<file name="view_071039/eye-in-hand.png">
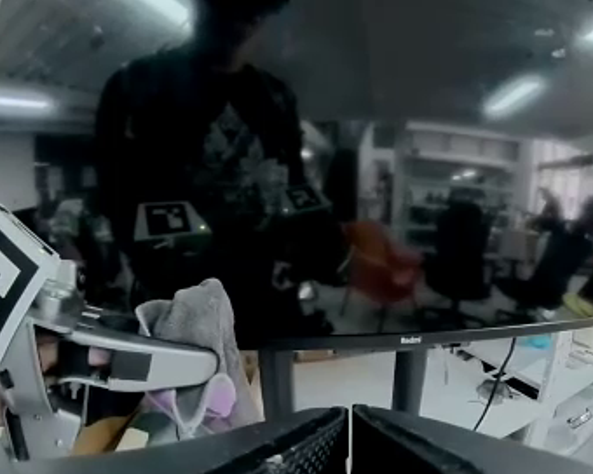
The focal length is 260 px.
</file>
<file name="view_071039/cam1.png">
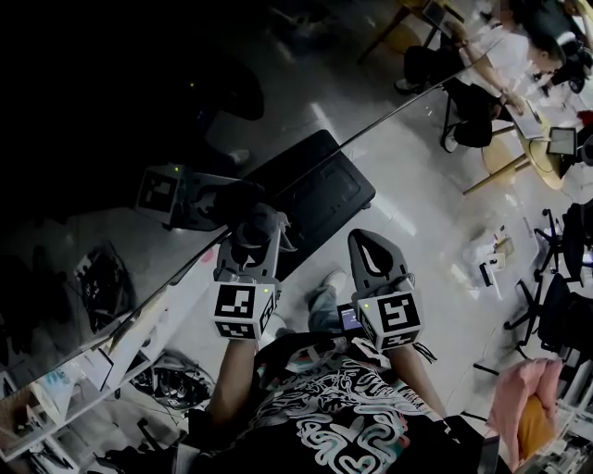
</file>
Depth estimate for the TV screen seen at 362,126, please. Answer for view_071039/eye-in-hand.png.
210 mm

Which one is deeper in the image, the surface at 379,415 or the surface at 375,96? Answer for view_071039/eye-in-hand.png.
the surface at 375,96

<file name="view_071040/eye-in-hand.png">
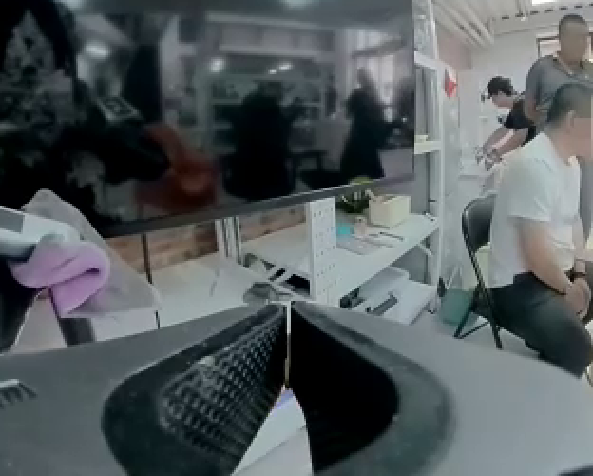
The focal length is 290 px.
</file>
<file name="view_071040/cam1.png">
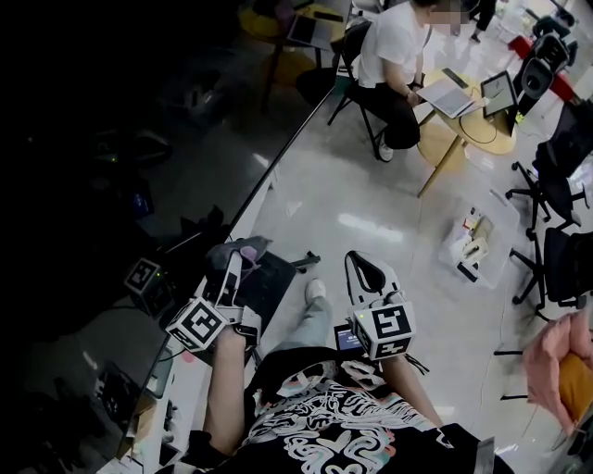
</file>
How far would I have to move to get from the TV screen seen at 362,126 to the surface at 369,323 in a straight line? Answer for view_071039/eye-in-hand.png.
170 mm

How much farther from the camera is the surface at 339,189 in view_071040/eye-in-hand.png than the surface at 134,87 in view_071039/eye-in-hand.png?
174 mm

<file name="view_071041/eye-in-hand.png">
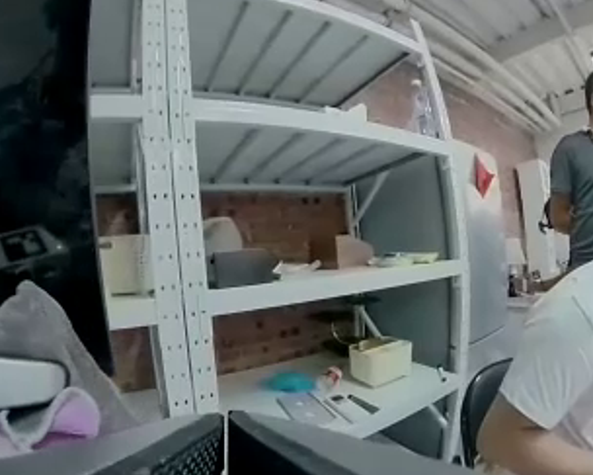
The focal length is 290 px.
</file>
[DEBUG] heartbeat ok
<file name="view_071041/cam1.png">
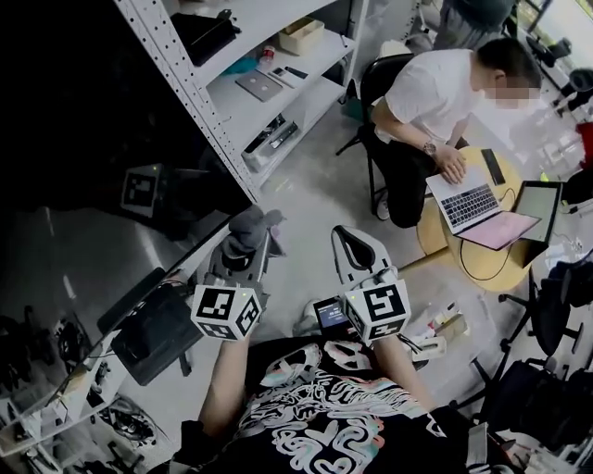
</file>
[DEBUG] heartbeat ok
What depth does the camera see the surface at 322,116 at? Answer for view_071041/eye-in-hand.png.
827 mm

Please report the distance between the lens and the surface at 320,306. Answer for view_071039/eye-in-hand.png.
224 mm

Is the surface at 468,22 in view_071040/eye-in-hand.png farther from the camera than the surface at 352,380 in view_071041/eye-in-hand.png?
yes

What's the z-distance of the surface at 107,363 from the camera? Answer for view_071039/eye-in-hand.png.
144 mm

